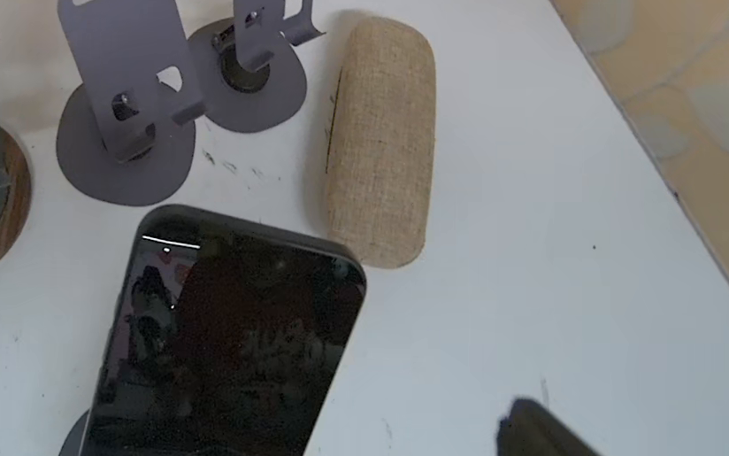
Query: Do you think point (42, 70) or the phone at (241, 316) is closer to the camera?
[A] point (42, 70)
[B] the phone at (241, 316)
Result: B
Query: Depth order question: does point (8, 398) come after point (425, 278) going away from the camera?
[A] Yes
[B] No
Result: B
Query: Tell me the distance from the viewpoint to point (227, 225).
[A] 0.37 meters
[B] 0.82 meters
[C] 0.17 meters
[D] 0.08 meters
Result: C
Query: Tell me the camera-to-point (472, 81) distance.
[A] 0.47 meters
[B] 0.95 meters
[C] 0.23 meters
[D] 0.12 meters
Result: A
